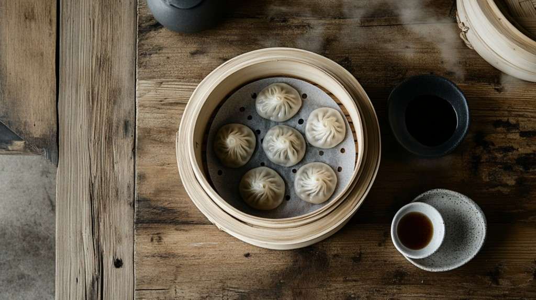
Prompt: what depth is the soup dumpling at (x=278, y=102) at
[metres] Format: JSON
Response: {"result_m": 0.751}

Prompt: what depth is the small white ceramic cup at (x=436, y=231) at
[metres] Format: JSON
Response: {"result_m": 0.723}

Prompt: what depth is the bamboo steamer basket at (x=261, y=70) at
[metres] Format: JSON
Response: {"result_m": 0.755}

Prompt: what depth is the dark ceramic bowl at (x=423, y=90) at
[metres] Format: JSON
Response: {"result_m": 0.752}

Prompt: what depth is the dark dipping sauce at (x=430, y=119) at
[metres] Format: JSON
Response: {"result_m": 0.746}

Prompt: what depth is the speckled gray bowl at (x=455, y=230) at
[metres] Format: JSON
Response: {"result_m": 0.744}

